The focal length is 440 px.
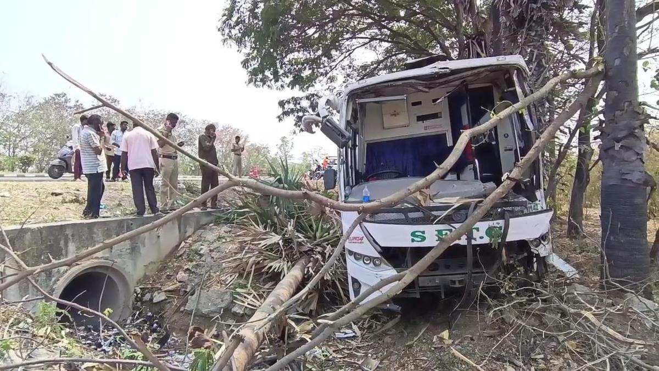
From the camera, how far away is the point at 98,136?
722 centimetres

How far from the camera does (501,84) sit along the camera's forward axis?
5.32m

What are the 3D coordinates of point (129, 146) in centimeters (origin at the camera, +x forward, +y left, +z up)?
(729, 329, 64)

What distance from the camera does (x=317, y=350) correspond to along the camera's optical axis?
14.6 ft

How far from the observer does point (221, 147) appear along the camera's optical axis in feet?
83.9

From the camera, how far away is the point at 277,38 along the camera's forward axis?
10.2 meters

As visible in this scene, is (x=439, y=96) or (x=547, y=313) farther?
(x=439, y=96)

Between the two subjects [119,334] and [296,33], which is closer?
[119,334]

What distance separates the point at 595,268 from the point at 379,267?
340cm

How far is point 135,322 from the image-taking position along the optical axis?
702 cm

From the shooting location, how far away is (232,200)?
8930 mm

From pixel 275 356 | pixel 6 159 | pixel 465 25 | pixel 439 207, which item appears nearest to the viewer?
pixel 275 356

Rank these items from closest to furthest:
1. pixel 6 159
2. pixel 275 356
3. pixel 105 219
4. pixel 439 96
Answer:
1. pixel 275 356
2. pixel 439 96
3. pixel 105 219
4. pixel 6 159

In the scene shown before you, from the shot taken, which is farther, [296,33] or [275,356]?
[296,33]

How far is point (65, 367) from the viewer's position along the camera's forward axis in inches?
147

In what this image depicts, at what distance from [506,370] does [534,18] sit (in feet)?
20.5

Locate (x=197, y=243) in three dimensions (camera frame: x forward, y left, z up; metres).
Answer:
(8.10, 2.41, -1.06)

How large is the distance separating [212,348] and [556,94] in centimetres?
689

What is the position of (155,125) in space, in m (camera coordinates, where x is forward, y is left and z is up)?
(24.84, 9.75, 3.39)

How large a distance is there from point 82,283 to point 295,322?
461 centimetres

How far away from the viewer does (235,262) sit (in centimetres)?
708

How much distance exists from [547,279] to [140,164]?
20.1 feet

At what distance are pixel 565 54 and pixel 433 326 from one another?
240 inches
